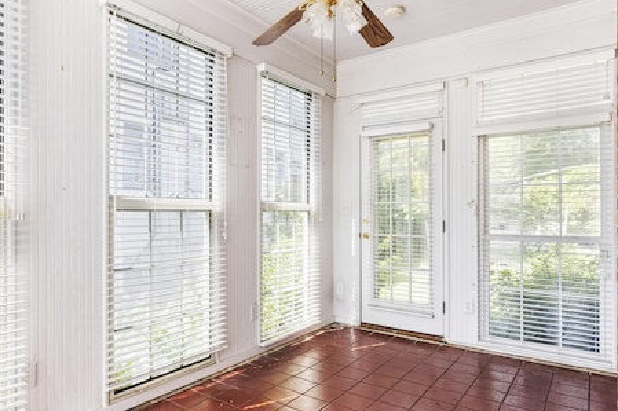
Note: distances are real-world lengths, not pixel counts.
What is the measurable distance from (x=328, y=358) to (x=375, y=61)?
120 inches

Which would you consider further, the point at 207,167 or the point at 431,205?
the point at 431,205

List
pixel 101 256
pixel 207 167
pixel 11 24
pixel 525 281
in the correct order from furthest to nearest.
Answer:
1. pixel 525 281
2. pixel 207 167
3. pixel 101 256
4. pixel 11 24

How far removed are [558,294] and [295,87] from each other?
9.76 ft

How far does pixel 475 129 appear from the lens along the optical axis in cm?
413

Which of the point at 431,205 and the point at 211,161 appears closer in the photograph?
the point at 211,161

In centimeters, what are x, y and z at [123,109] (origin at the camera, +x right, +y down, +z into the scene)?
(-116, -60, 253)

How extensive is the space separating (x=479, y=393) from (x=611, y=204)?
1855mm

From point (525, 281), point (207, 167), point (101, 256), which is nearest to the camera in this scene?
point (101, 256)

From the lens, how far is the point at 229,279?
3.33 metres

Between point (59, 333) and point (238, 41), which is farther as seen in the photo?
point (238, 41)

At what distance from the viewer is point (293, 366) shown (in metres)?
3.45

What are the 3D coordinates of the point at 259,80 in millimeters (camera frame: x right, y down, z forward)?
(-451, -1099, 3720)

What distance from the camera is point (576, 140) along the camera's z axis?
148 inches

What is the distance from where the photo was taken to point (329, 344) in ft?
13.4

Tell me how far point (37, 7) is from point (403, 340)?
13.2 feet

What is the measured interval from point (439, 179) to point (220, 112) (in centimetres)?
225

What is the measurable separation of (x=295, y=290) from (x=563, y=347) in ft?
7.59

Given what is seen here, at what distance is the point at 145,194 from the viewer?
267 centimetres

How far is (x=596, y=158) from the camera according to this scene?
3.68 m

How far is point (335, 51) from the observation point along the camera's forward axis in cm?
453

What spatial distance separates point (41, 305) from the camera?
209 cm

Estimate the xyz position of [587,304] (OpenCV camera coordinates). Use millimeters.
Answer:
(2240, 816, 3700)
